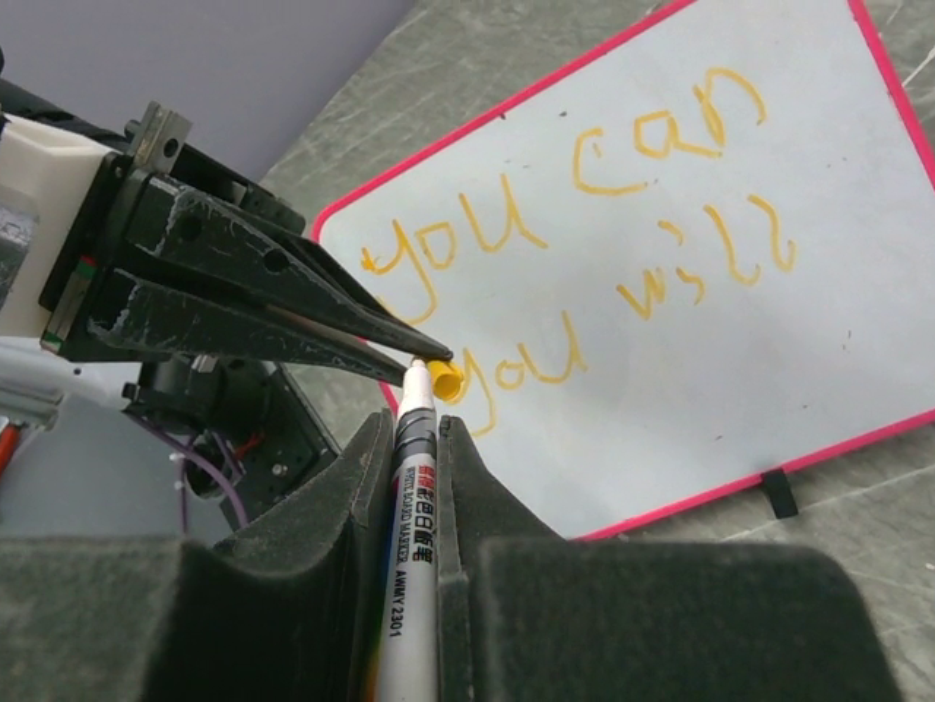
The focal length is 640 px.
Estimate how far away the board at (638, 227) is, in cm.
38.8
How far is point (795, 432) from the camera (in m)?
0.38
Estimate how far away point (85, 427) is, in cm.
76.8
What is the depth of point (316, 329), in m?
0.23
